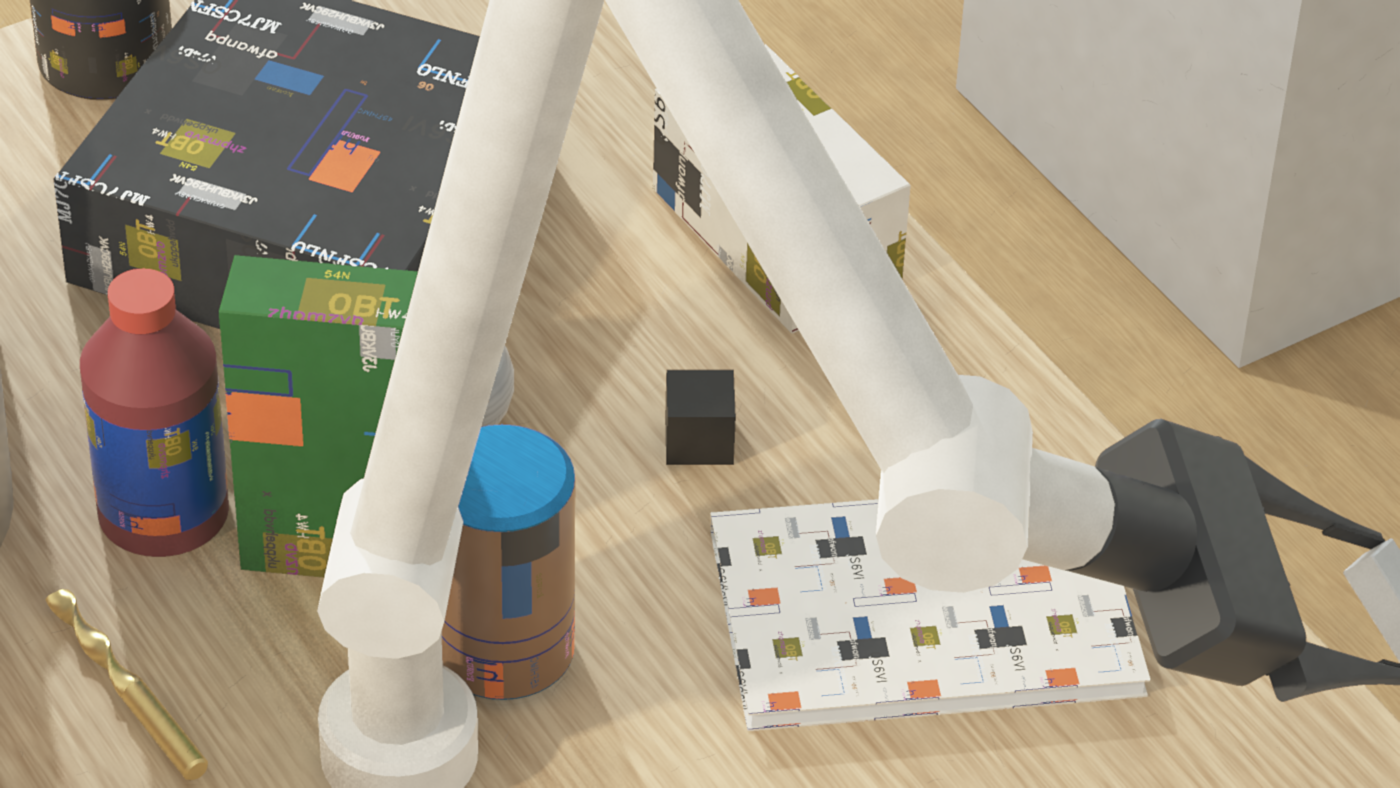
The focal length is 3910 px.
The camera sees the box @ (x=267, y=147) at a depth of 2.0 meters.
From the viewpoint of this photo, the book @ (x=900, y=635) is 1.8 meters away.
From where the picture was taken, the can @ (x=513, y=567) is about 1.7 meters away.
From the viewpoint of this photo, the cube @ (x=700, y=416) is 1.9 meters away.
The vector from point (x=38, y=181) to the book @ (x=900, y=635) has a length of 0.5 meters.
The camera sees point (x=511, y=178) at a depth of 1.5 meters.
